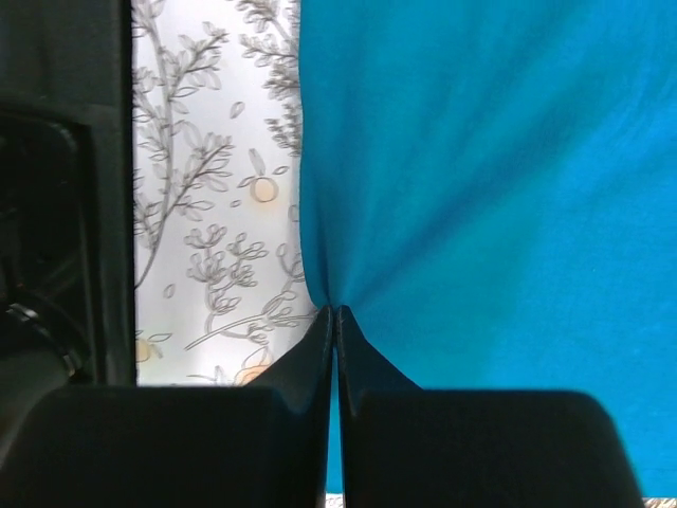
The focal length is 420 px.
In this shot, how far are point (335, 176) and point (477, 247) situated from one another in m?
0.063

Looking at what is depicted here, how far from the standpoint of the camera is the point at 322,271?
6.43 inches

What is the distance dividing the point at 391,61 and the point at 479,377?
13.3cm

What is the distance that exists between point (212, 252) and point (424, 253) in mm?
82

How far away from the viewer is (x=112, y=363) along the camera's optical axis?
7.16 inches

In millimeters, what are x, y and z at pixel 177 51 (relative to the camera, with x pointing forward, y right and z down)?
(127, -50, -64)

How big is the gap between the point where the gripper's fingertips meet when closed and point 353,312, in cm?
2.2

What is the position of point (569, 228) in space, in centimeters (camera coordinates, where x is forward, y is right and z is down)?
(16.5, 9.2, -1.2)

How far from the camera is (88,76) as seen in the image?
130mm

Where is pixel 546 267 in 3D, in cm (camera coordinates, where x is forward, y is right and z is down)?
(16.9, 8.5, 0.3)

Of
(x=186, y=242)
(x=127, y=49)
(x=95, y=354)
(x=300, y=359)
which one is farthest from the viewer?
(x=95, y=354)

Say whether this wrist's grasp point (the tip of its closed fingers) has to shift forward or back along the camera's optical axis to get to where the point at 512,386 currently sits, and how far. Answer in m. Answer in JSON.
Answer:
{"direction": "forward", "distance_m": 0.036}

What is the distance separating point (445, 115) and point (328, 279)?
7.5cm

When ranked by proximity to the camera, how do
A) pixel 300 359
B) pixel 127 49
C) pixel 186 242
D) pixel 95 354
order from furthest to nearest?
pixel 95 354 > pixel 186 242 > pixel 127 49 > pixel 300 359

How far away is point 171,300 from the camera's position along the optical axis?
0.167m

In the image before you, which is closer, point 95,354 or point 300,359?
point 300,359

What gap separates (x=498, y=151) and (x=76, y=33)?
0.145 meters

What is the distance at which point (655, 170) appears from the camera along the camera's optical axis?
0.156 m

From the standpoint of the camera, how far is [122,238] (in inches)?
6.10

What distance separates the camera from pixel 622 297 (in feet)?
0.573

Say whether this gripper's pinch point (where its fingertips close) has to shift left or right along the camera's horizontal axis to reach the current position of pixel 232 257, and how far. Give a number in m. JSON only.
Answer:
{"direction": "left", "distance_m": 0.039}

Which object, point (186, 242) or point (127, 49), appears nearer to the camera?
point (127, 49)

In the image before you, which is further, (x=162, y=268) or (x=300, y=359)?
(x=162, y=268)

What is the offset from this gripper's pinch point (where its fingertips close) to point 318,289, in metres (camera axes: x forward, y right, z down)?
(0.016, -0.007, -0.007)

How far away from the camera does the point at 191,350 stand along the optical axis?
178 mm

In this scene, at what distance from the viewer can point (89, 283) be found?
0.162 m
